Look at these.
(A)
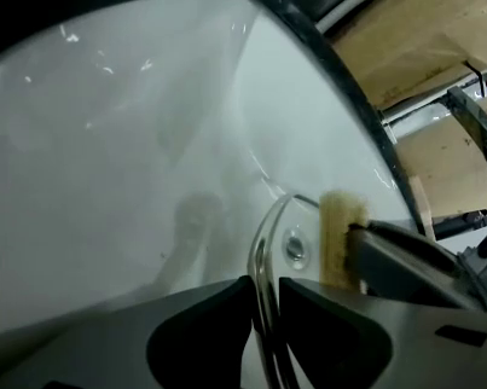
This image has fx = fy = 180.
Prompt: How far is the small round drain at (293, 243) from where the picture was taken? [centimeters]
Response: Approximately 24.6 cm.

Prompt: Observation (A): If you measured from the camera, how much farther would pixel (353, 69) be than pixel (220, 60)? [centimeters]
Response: Approximately 9.6 cm.

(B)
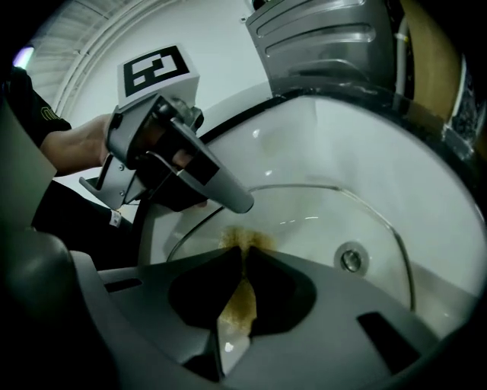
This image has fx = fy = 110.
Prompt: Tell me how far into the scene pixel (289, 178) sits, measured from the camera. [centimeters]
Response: Approximately 19.3 cm.

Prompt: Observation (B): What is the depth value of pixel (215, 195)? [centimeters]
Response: Approximately 9.2 cm.

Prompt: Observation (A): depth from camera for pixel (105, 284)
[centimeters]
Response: Approximately 11.1 cm.

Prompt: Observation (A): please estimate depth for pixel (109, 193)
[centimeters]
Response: Approximately 11.9 cm.

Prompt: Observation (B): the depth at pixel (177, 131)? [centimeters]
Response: Approximately 6.7 cm.

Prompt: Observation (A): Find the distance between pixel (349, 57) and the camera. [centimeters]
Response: Approximately 23.3 cm.

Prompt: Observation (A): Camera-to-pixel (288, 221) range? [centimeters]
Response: Approximately 25.1 cm.

